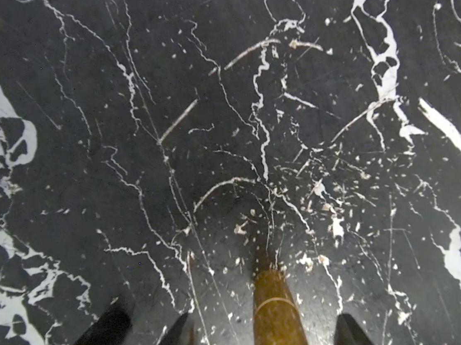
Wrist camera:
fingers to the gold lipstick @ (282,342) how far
9 millimeters
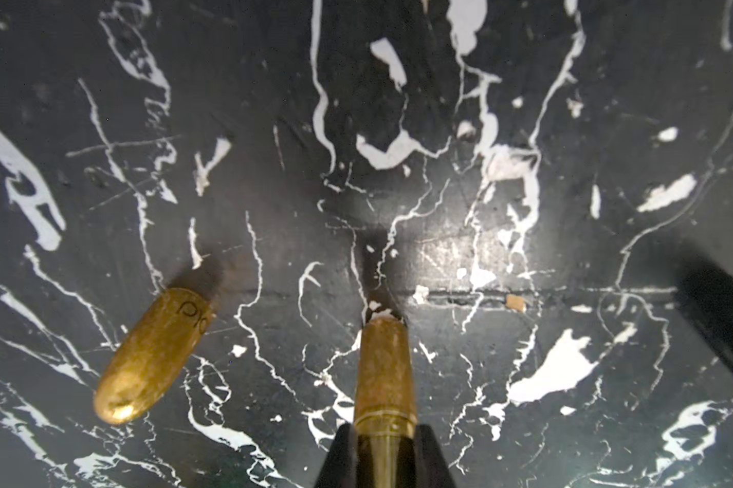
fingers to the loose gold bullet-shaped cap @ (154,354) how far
73 millimeters
